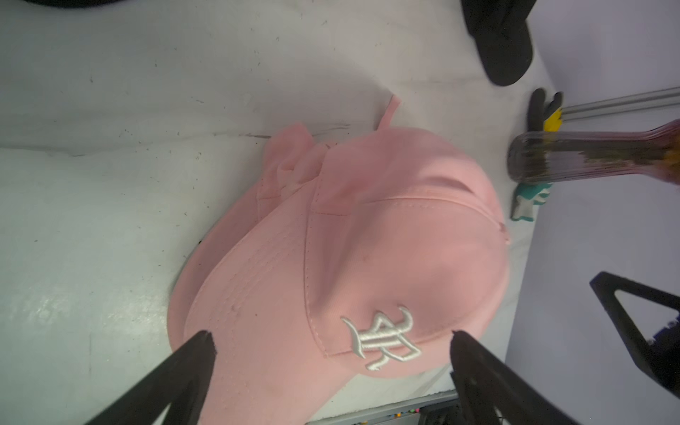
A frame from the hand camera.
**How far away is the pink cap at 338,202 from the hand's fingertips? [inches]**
approx. 3.4 inches

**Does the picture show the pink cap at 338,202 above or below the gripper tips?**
above

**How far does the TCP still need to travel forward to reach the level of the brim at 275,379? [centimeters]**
approx. 3.4 centimeters

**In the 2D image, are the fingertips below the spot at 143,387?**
no

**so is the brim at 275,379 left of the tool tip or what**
yes

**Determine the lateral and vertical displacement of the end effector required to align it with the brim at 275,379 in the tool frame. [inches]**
1.6 inches to the left, 3.2 inches down

